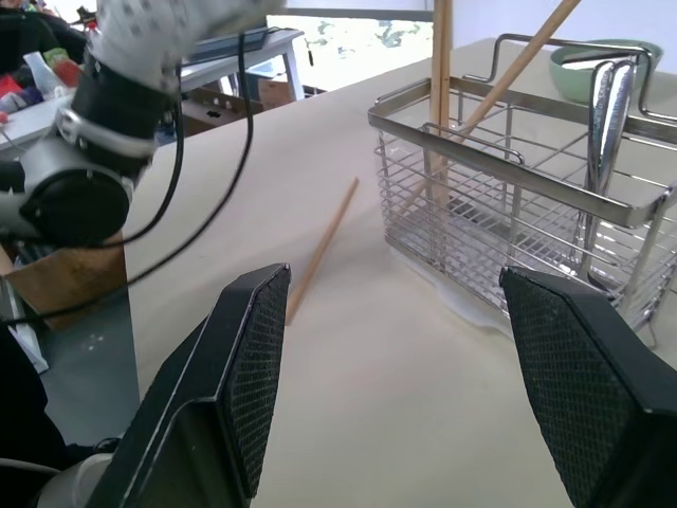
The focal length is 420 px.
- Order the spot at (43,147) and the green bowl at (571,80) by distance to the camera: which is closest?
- The spot at (43,147)
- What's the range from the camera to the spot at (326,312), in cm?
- 35.2 centimeters
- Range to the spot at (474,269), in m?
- 0.326 meters
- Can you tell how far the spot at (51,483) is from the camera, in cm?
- 35.3 centimeters
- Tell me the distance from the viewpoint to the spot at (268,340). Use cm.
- 8.0 centimeters
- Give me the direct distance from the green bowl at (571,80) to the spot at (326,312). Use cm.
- 47.0 centimeters
